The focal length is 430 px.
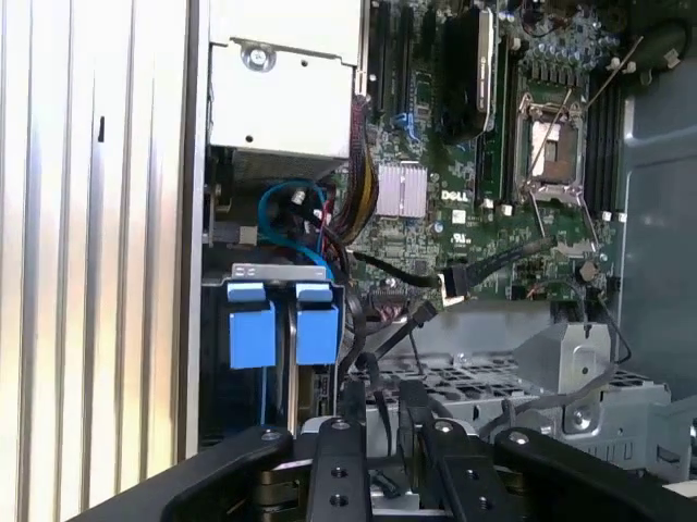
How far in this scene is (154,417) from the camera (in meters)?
0.341

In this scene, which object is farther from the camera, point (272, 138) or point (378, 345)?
point (378, 345)

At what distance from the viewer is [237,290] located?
0.625 ft

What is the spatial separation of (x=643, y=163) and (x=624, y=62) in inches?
3.82

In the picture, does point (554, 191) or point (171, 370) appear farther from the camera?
point (554, 191)

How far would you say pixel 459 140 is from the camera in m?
0.327

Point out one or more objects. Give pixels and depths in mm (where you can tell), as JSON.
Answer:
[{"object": "black disk wire", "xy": [383, 423]}, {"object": "pale connector", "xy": [452, 286], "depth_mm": 190}]

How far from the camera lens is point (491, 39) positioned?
0.981 ft

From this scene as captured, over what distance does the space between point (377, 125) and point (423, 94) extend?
51 millimetres

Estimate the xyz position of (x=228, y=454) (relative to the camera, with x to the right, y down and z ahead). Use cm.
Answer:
(-2.9, 4.5, 10.3)

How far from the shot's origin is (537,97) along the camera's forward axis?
396 millimetres

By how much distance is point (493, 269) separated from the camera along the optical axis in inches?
8.83

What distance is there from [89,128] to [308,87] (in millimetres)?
214

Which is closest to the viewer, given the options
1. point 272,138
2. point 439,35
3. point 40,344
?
point 272,138

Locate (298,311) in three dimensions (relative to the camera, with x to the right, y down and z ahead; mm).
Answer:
(-24, 22, 204)

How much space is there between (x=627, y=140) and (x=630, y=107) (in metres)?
0.034

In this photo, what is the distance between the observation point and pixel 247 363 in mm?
198

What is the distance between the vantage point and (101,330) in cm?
32.3
